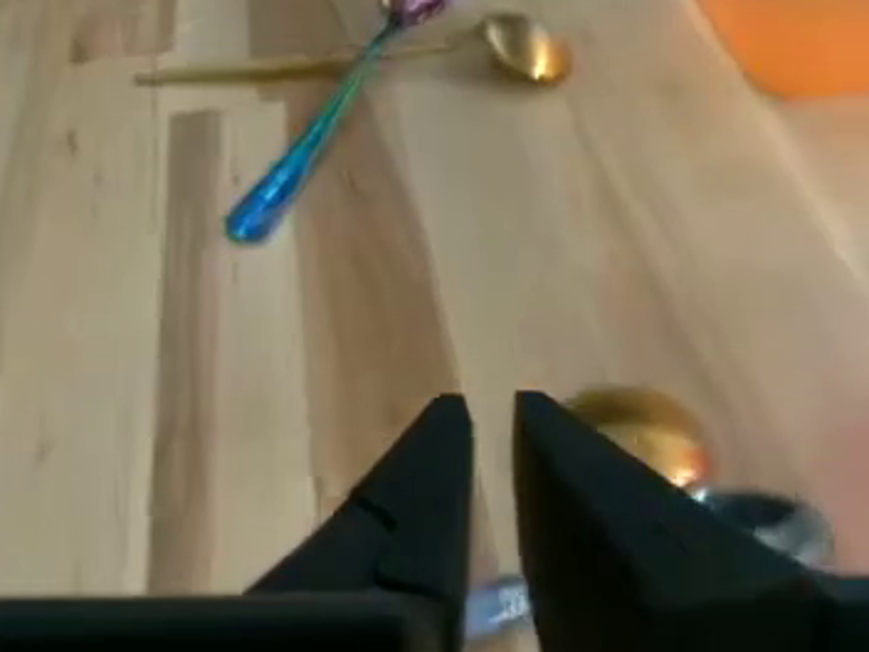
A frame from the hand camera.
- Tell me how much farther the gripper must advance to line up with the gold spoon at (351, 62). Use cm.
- Depth-wise, along the approach, the gold spoon at (351, 62) lies in front of the fingers by 24.8 cm.
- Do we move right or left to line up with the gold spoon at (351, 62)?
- Relative to the gripper, the gold spoon at (351, 62) is on the left.
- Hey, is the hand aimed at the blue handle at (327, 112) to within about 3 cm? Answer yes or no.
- no
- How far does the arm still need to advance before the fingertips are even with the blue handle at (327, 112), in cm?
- Along where the gripper points, the separation between its tips and the blue handle at (327, 112) is 21.9 cm.
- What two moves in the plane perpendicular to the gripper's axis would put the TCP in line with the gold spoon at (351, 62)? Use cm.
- To line the gripper up with the gold spoon at (351, 62) in its own frame, it should move 3.7 cm to the left and 2.7 cm up.
